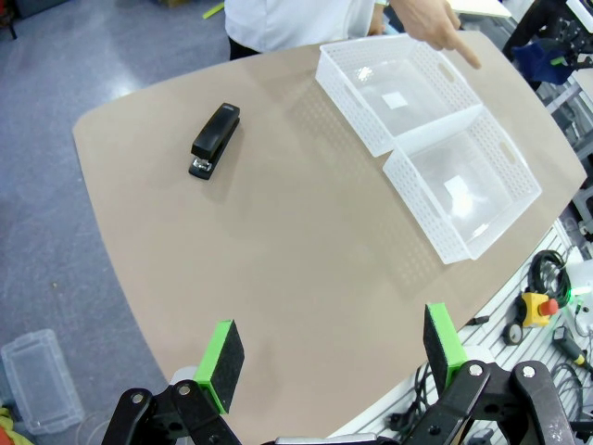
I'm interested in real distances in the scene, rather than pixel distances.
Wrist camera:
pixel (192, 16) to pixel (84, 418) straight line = 90 inches
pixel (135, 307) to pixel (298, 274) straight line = 9 inches
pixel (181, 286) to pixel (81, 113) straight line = 61 inches
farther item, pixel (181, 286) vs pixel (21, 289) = pixel (21, 289)
